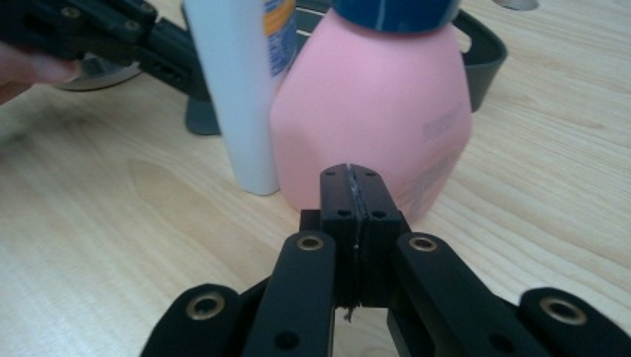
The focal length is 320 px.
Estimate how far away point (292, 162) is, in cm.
15.1
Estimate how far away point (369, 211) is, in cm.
8.2
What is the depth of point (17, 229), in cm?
17.4
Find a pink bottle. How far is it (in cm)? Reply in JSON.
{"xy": [371, 107], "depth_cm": 10.8}
